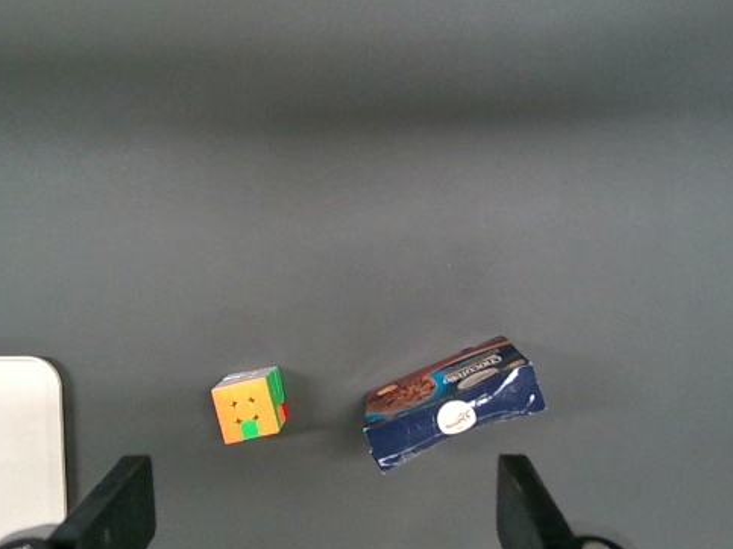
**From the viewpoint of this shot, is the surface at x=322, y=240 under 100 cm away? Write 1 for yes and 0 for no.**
1

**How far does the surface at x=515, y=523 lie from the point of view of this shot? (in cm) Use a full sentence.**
From the viewpoint of this photo, the surface at x=515, y=523 is 12.4 cm away.

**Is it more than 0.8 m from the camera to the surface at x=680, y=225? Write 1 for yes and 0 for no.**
0

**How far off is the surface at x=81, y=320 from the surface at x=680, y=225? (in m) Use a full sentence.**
The surface at x=680, y=225 and the surface at x=81, y=320 sit about 0.634 m from each other.

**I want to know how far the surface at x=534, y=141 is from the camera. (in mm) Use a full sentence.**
Looking through the camera, the surface at x=534, y=141 is about 618 mm away.

